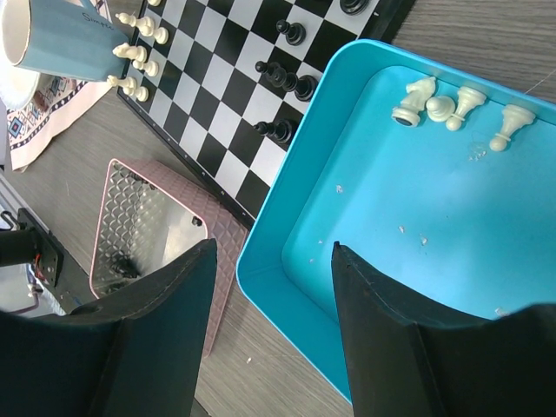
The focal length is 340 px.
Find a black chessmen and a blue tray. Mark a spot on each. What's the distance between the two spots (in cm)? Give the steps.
Black chessmen: pixel (294, 32), depth ≈ 24.4 cm
Blue tray: pixel (361, 178), depth ≈ 24.6 cm
Difference across the image ≈ 11.6 cm
Depth difference = 24.6 − 24.4 = 0.2 cm
Distance = √(difference across the image² + depth difference²) = √(11.6² + 0.2²) = 11.6 cm
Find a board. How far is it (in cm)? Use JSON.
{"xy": [209, 95], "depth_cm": 31.4}
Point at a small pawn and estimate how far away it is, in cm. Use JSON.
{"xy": [472, 99], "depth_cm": 19.0}
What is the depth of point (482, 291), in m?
0.204
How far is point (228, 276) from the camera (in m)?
0.323
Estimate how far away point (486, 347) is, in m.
0.045
